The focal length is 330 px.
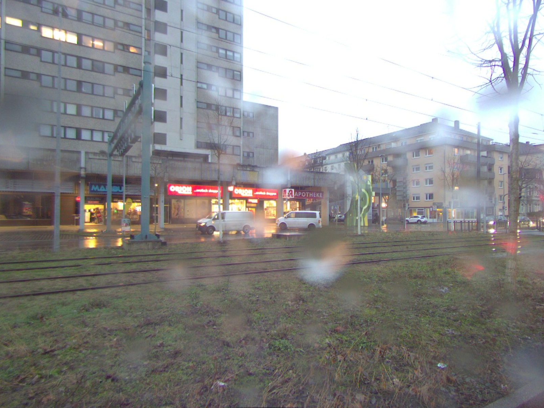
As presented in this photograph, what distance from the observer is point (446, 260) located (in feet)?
31.5

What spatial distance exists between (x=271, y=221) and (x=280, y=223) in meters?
7.25

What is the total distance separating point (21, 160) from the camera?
1050 inches

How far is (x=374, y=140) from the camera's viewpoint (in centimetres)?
7690

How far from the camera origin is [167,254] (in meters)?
10.7

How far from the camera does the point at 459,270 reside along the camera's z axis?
7903 mm

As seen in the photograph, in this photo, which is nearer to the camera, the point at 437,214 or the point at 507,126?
the point at 507,126

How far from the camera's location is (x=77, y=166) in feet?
94.1

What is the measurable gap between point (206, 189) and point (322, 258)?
28.0 m

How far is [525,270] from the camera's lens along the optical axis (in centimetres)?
798

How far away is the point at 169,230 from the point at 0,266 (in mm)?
20778

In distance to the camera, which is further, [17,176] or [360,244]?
[17,176]

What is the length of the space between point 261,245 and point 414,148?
62887 millimetres

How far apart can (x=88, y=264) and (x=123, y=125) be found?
11.3m

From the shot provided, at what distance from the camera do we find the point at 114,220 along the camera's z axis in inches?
1435

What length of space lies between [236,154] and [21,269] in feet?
144

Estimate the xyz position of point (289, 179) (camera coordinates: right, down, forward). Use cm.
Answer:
(207, -277, 4007)

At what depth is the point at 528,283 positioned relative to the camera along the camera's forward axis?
6602 millimetres

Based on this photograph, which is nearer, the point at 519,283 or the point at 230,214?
the point at 519,283

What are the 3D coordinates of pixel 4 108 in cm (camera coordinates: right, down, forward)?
(-2928, -1007, 3635)

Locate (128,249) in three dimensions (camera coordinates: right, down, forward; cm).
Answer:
(-508, 153, 1178)

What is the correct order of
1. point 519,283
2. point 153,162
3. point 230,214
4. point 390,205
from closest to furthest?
point 519,283
point 153,162
point 230,214
point 390,205

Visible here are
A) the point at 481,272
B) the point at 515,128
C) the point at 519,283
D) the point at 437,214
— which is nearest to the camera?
the point at 515,128
